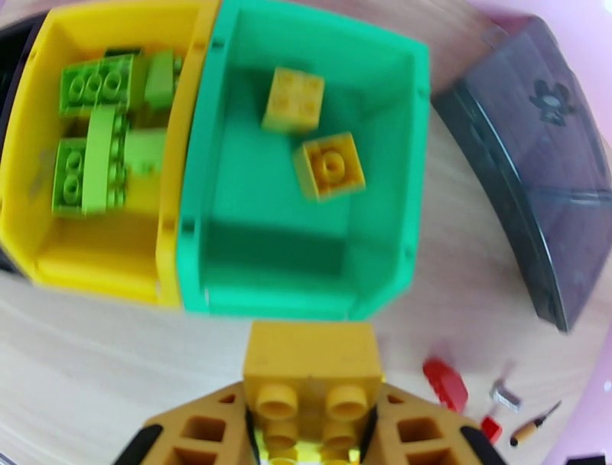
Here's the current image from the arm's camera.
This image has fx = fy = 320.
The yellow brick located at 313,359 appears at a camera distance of 7.1 cm.
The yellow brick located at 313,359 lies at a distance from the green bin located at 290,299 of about 11.8 cm.
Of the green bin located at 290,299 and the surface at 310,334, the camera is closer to the surface at 310,334.
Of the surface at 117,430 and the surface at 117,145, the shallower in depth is the surface at 117,145.
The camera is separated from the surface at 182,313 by 21.8 cm.
